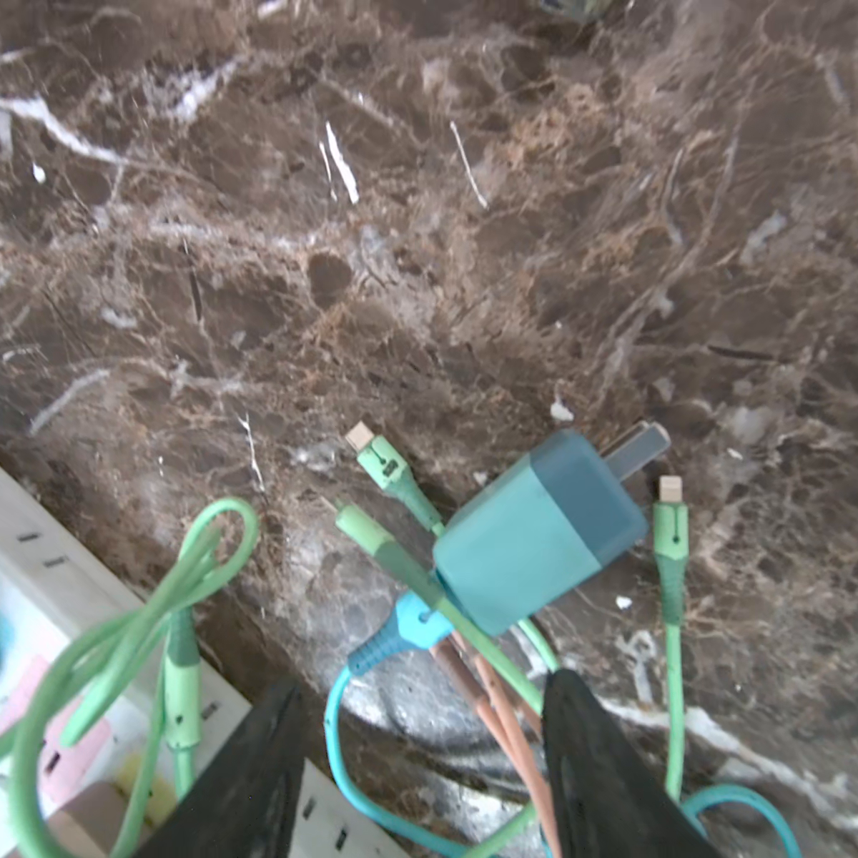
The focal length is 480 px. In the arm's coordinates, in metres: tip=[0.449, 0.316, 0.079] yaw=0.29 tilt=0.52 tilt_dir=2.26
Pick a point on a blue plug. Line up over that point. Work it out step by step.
Blue plug: pixel (414, 627)
Spot straight below the gripper: (444, 638)
Gap right in the picture ≈ -0.008 m
Gap up in the picture ≈ 0.001 m
Picture right, in the arm's axes = (cos(yaw), sin(yaw)) = (cos(0.29), sin(0.29)) = (0.958, 0.286)
Picture up, in the arm's axes = (-sin(yaw), cos(yaw)) = (-0.286, 0.958)
Move = gap right × picture right + gap up × picture up = -0.008 × (0.958, 0.286) + 0.001 × (-0.286, 0.958) = (-0.008, -0.001) m
New position = tip + move = (0.449, 0.316) + (-0.008, -0.001) = (0.441, 0.315) m
Length of the move = √((-0.008)² + (-0.001)²) = 0.008 m
Lined up to begin with (within 0.02 m)? 0.008 < 0.02, so yes
